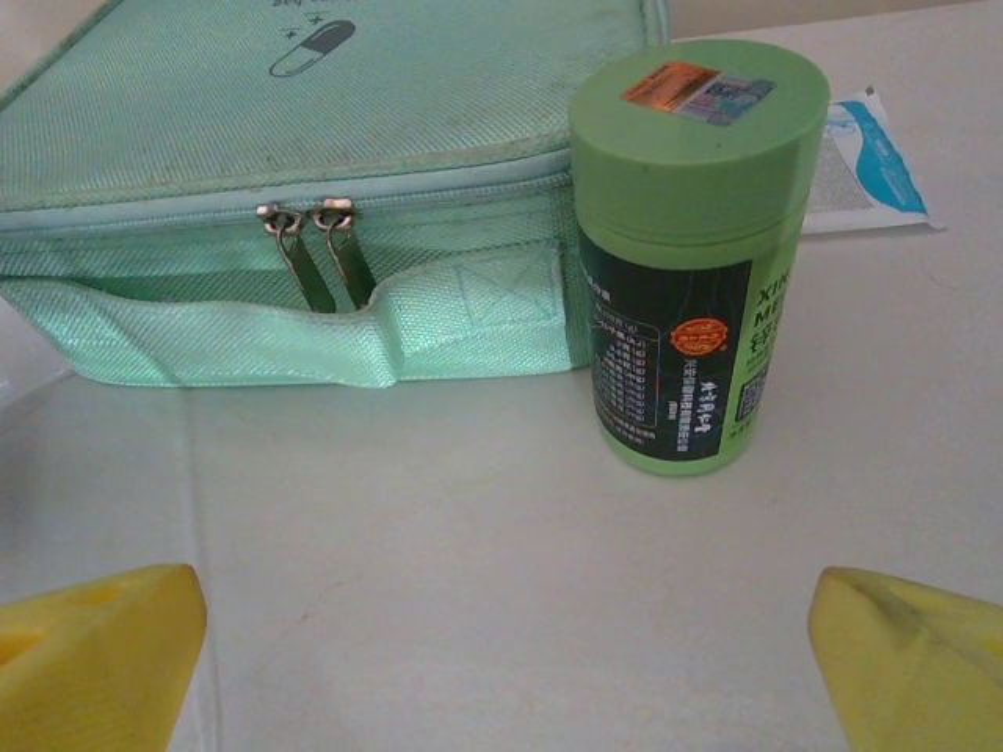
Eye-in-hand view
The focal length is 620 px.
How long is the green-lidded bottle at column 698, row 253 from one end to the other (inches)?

4.3

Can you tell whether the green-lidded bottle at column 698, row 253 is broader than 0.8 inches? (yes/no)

yes

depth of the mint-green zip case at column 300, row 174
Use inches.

6.3

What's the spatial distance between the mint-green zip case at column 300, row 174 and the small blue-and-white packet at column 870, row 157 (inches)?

9.3

